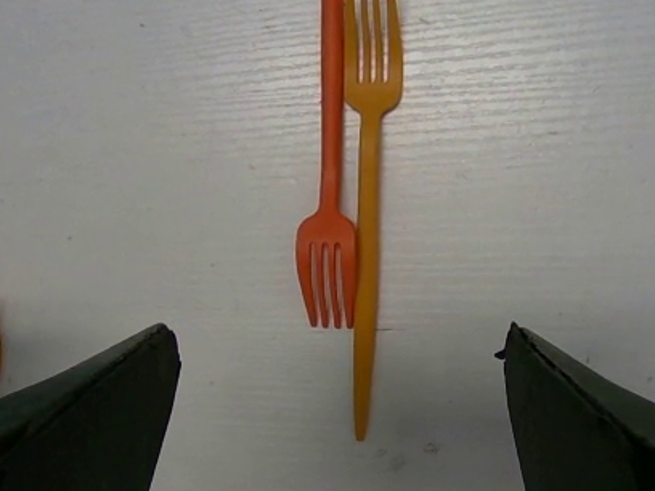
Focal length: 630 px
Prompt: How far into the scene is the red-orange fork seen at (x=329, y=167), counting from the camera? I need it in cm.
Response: 24.7

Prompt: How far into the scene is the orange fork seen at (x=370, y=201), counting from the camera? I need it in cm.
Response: 24.6

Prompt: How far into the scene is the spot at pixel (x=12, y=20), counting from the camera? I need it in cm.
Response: 27.4

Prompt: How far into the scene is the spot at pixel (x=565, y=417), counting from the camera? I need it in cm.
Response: 10.2

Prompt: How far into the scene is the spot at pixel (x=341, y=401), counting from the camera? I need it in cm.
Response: 25.6

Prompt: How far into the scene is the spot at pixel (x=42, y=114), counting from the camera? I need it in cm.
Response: 27.5

